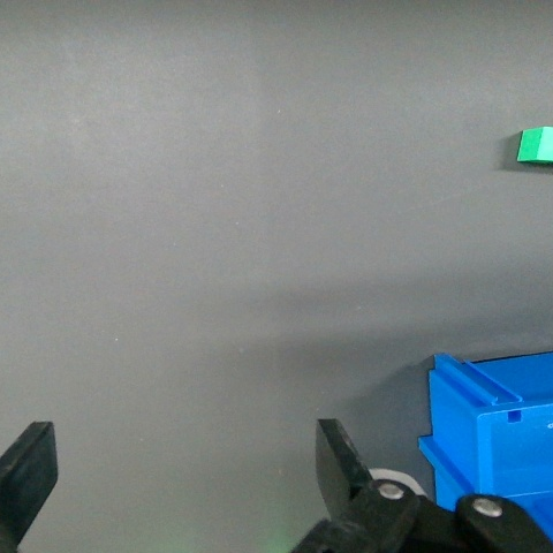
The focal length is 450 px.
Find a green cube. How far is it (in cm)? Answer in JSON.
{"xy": [546, 144], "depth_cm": 47.8}
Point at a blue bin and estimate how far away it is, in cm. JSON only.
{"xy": [505, 438], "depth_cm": 58.5}
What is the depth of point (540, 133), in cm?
47.8
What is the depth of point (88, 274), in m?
0.55
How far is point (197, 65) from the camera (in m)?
0.50
